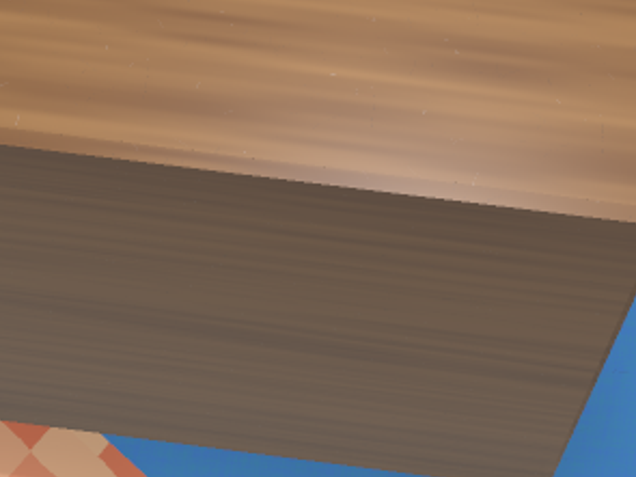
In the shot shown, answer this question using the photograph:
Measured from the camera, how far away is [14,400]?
671 mm

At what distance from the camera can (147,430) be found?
695 mm

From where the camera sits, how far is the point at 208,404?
0.619 meters

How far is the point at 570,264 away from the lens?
0.382 m

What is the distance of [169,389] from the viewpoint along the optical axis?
1.974ft

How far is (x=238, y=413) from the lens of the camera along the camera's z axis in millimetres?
627
